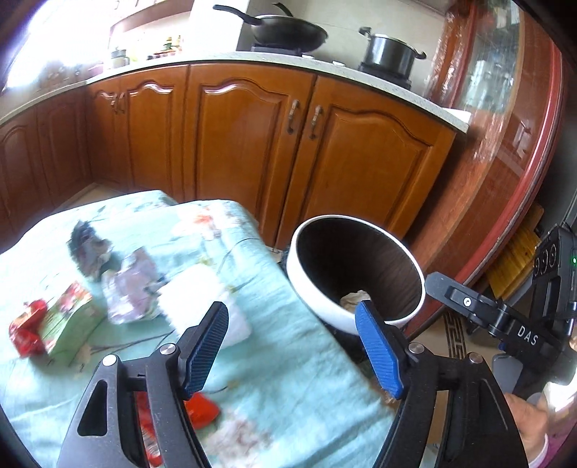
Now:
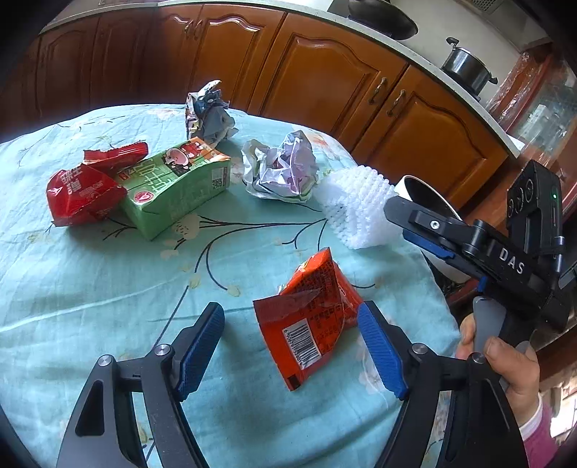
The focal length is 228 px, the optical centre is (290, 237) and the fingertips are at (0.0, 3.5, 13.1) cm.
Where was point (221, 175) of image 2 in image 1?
[93, 311]
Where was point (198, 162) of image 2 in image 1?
[76, 304]
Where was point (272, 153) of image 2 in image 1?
[120, 281]
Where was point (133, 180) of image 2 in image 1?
[45, 329]
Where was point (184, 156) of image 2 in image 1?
[69, 300]
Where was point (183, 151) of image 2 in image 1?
[69, 295]
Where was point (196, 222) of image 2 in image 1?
[88, 350]
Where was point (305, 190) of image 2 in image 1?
[150, 309]
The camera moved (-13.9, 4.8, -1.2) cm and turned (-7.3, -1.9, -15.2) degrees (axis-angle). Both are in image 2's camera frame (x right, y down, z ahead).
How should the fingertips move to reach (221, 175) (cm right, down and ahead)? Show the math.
Same point in image 1: (93, 311)
Lens distortion: too large to triangulate
Depth ≈ 16.6 cm
Right of the camera ≈ -5.3 cm
Down from the camera ≈ -4.8 cm
Offset = (right, down, depth) - fingertips = (-5.3, -4.8, 16.6) - (0.0, 3.5, 13.1) = (-5.3, -8.3, 3.5) cm
Would closing now pinch that exact spot? no
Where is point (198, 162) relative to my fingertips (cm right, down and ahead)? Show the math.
Same point in image 1: (76, 304)
Lens distortion: too large to triangulate
Depth ≈ 14.9 cm
Right of the camera ≈ -6.7 cm
Down from the camera ≈ -5.5 cm
Offset = (right, down, depth) - fingertips = (-6.7, -5.5, 14.9) - (0.0, 3.5, 13.1) = (-6.7, -9.0, 1.8) cm
Would closing now pinch that exact spot? no
